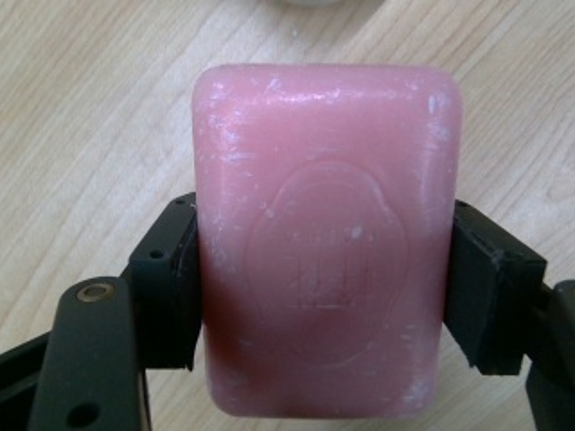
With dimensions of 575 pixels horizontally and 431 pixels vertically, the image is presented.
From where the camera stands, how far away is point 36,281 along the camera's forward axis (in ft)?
0.485

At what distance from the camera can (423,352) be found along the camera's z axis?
2.91 inches

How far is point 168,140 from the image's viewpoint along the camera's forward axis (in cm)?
13.5

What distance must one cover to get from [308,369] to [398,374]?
17mm

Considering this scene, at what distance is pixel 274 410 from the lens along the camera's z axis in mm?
76

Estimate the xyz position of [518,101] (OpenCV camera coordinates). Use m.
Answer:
(0.076, -0.038, 0.130)

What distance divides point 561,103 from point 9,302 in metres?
0.213

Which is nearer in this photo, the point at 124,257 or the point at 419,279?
the point at 419,279

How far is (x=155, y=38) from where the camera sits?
12.9 cm

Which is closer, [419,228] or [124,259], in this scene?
[419,228]

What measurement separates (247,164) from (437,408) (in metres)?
0.139

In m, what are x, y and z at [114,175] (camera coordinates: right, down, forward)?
(-0.062, -0.015, 0.138)

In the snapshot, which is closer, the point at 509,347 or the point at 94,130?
the point at 509,347

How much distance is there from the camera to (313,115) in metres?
0.063

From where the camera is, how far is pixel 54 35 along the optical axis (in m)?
0.129

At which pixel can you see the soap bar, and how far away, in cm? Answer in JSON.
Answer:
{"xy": [327, 237], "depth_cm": 6.7}

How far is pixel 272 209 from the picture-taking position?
6.6cm

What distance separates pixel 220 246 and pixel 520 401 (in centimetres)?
14.7
